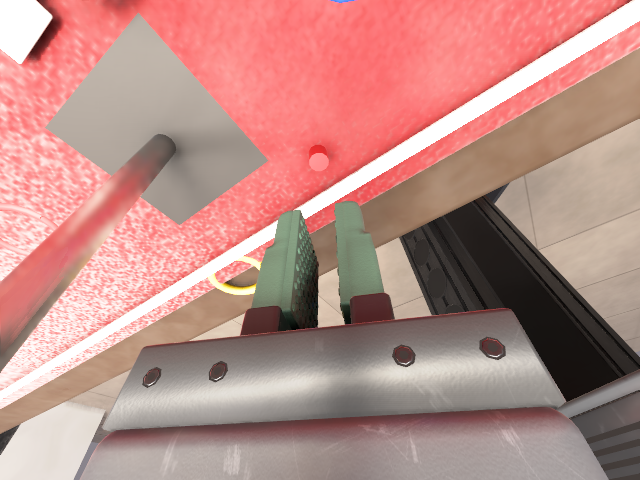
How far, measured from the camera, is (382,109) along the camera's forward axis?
182mm

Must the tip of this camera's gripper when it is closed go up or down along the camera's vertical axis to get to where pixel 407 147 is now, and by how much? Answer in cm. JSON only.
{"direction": "up", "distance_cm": 6.4}

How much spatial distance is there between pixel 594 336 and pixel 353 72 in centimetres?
56.7

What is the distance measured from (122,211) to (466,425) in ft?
0.512

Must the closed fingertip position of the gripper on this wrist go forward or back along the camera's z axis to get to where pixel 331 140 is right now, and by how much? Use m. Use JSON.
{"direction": "forward", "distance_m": 0.063}

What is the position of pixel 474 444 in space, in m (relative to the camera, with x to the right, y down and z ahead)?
(0.026, 0.034, 0.045)

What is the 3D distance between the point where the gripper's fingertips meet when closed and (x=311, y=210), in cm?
9.6

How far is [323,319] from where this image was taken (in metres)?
1.714

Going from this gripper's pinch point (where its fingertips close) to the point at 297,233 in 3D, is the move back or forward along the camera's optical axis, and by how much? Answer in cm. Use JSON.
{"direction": "back", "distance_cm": 2.4}

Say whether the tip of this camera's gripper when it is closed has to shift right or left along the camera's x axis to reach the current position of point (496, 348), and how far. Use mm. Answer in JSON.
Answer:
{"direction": "right", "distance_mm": 33}

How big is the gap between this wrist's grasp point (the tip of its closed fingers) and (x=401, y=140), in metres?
0.112

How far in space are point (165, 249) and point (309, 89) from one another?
0.191 m

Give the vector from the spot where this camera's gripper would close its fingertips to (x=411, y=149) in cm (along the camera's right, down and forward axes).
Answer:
(6.3, -6.3, 6.2)

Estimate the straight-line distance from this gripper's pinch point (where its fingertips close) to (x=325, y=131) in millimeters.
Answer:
94

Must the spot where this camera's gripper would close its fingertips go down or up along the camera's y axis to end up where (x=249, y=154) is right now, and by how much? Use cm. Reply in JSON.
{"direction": "up", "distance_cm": 6.1}

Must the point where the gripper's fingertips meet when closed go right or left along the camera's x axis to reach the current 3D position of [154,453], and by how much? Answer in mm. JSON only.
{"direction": "left", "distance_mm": 36}

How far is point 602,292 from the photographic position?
1.697 m

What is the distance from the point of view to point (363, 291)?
0.080 meters

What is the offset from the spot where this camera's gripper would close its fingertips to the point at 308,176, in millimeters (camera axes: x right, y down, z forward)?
(-12, -48, 81)

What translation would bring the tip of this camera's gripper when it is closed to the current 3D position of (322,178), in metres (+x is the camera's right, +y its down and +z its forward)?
(-0.001, -0.047, 0.083)
